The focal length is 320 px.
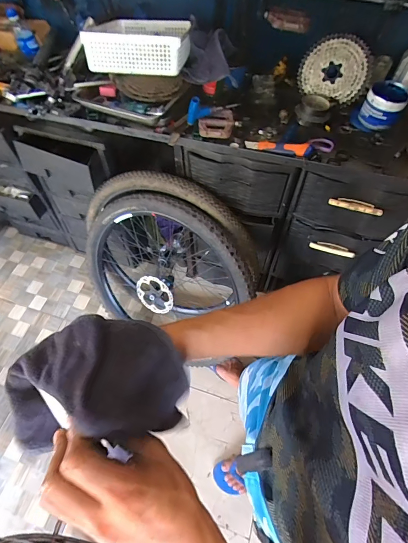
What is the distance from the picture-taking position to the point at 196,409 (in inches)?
53.03

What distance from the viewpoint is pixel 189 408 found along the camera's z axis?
134.6cm

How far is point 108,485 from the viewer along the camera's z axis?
0.24 meters

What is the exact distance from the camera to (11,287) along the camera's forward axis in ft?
5.32

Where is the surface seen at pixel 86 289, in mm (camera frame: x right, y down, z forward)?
(-589, 78, 1619)

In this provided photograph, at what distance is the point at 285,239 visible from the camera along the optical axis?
43.68 inches

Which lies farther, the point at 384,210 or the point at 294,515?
the point at 384,210

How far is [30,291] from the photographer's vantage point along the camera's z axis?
160.5 centimetres

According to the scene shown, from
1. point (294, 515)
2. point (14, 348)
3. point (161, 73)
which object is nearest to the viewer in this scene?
point (294, 515)

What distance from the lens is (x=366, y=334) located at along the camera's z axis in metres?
0.26

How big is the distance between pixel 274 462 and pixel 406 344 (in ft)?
0.85

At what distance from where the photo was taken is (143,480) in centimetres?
26.0

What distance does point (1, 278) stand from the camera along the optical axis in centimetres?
164.4

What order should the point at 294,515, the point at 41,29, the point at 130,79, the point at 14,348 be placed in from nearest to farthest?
1. the point at 294,515
2. the point at 130,79
3. the point at 41,29
4. the point at 14,348

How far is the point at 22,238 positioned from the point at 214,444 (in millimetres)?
1402

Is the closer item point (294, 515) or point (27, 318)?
point (294, 515)

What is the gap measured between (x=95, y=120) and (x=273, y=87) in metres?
0.57

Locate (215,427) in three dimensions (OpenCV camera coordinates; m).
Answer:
(0.045, 0.596, 1.328)

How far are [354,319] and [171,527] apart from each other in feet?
0.72

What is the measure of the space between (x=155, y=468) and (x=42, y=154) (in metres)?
1.08

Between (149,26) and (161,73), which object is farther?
(149,26)

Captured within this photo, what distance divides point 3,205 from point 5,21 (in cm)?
74.1

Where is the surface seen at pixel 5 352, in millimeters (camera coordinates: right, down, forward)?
(-882, 350, 1461)
